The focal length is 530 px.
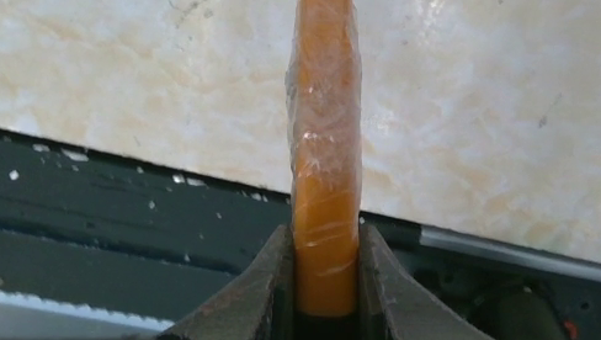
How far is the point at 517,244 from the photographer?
13.28 inches

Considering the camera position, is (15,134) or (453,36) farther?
(15,134)

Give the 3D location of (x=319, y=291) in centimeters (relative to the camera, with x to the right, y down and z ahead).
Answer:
(0.5, 2.7, 11.9)

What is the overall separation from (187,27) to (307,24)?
161 mm

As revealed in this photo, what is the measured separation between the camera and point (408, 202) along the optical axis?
322 mm

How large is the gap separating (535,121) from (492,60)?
47mm

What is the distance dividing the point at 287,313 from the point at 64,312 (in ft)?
1.091

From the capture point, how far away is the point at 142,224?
0.334 meters

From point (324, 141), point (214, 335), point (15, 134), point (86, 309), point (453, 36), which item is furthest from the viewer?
point (86, 309)

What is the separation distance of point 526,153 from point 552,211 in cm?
4.9

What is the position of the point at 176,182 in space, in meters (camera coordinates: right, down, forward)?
(-0.071, 0.007, 0.318)

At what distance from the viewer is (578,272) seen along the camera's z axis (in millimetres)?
346

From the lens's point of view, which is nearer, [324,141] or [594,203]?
[324,141]

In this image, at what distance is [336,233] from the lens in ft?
0.396

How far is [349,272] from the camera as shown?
120 mm

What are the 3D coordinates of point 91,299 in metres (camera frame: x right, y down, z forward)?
(-0.137, 0.086, 0.365)

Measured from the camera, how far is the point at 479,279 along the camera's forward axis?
1.114 ft

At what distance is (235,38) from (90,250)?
16.7 cm

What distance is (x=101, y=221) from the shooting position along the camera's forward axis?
33.5 centimetres

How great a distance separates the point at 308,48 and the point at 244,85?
166 mm

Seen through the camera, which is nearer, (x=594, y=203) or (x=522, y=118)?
(x=522, y=118)

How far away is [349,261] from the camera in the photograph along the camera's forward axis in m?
0.120

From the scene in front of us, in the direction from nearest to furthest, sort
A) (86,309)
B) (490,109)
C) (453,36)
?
(453,36) < (490,109) < (86,309)
